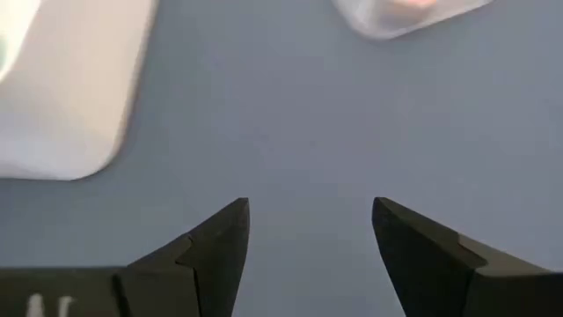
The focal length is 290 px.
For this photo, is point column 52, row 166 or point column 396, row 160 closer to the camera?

Point column 52, row 166.

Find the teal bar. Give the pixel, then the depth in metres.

This photo doesn't show any teal bar.

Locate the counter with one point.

column 290, row 132

